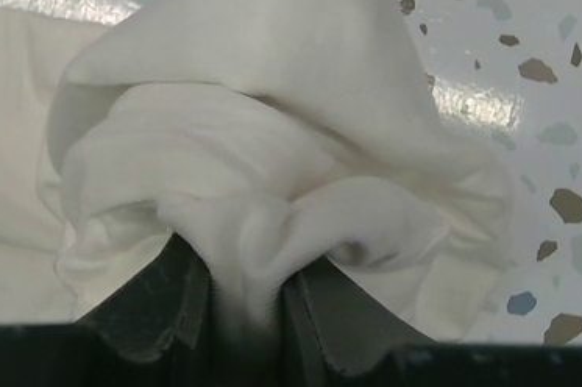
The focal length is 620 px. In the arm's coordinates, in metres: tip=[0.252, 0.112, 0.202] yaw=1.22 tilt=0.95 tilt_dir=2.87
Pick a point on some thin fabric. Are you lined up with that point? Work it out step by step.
Thin fabric: pixel (256, 120)
Where the gripper would land, going straight down: (287, 202)
Gap right in the picture ≈ 0.003 m
Gap up in the picture ≈ 0.023 m
Picture right, in the arm's axes = (cos(yaw), sin(yaw)) = (cos(1.22), sin(1.22)) = (0.344, 0.939)
Picture up, in the arm's axes = (-sin(yaw), cos(yaw)) = (-0.939, 0.344)
Move = gap right · picture right + gap up · picture up = 0.003 · (0.344, 0.939) + 0.023 · (-0.939, 0.344) = (-0.021, 0.011) m
New position = tip + move = (0.252, 0.112) + (-0.021, 0.011) = (0.231, 0.123) m
Distance to move = √((-0.021)² + 0.011²) = 0.024 m
Lined up (within 0.02 m)? 0.024 ≥ 0.02, so no
